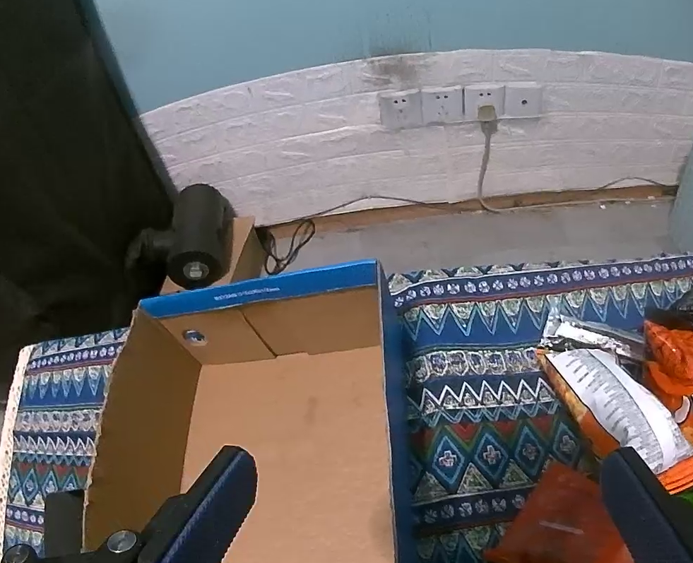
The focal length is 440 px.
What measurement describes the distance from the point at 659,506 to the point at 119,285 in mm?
866

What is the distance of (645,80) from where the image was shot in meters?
0.706

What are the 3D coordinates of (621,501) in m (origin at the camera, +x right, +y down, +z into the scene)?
(0.064, 0.052, 0.078)

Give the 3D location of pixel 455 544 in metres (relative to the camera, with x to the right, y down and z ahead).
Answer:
(0.072, 0.187, 0.261)

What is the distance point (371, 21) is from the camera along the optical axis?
2.277 ft

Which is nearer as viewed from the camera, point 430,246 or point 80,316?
point 80,316

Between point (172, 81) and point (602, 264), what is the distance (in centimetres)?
82.9

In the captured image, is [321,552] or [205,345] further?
[205,345]

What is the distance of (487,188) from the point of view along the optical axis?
982 millimetres

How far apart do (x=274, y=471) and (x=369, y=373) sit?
124 millimetres

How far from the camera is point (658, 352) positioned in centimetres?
24.9

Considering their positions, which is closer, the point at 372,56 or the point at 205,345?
the point at 205,345

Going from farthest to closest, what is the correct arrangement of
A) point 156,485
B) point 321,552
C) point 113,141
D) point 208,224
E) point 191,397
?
point 208,224 > point 113,141 > point 191,397 > point 156,485 > point 321,552

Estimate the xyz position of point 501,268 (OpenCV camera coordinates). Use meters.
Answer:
(0.154, -0.014, 0.412)

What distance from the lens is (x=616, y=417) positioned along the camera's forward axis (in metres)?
0.231

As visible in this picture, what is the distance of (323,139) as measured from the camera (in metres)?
0.891

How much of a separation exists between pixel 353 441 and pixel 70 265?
572 mm

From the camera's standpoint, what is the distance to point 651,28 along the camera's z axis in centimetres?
61.2

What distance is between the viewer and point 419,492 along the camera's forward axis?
0.990 feet

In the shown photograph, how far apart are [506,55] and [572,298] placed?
1.900 ft

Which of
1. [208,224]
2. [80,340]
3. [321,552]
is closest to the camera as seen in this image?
[321,552]

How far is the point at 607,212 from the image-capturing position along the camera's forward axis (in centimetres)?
94.3

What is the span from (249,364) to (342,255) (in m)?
0.612
